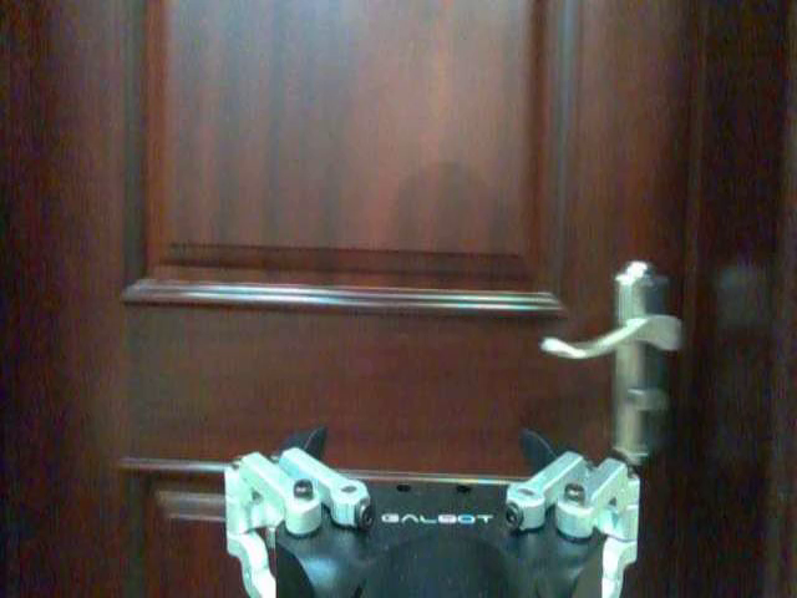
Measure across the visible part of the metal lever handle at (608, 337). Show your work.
Physical size ~ 12.3 cm
Edge pixels: (540, 344), (680, 331)
Apparent size = sqrt((680 - 540)**2 + (344 - 331)**2) = 141 px
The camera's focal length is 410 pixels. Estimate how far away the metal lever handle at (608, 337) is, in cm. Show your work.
Distance = focal length * physical size / apparent size = 410 * 12.3 / 141 = 35.8 cm
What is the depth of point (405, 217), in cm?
41.4
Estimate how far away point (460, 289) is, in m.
0.416
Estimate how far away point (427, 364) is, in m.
0.417
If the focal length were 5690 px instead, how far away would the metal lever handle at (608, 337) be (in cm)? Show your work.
Distance = focal length * physical size / apparent size = 5690 * 12.3 / 141 = 496.4 cm
